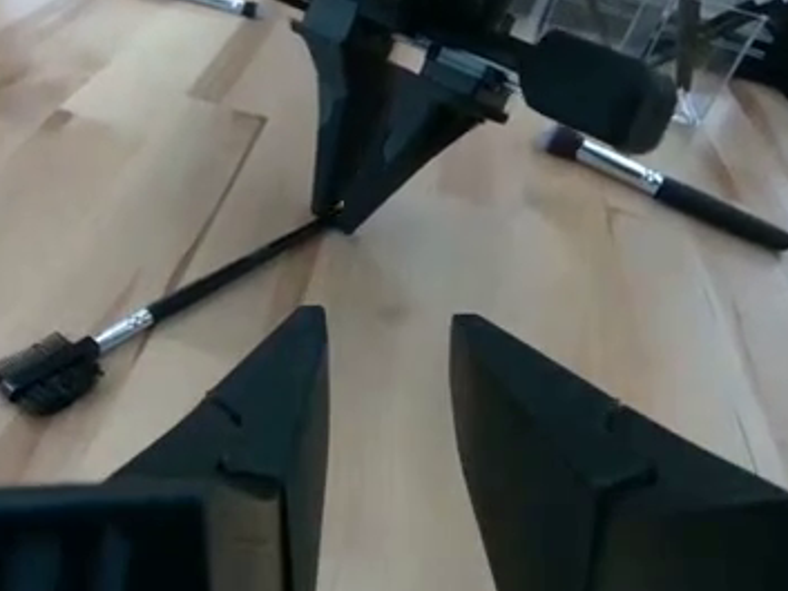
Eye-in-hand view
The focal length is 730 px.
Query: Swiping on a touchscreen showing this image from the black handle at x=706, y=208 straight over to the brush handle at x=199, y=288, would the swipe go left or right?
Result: left
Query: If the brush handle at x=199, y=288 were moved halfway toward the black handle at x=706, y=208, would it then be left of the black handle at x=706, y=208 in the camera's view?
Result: yes
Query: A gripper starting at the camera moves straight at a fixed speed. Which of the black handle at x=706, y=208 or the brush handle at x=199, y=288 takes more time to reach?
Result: the black handle
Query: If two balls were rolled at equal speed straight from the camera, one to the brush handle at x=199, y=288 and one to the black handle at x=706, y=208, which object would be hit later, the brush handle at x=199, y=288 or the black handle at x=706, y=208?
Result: the black handle
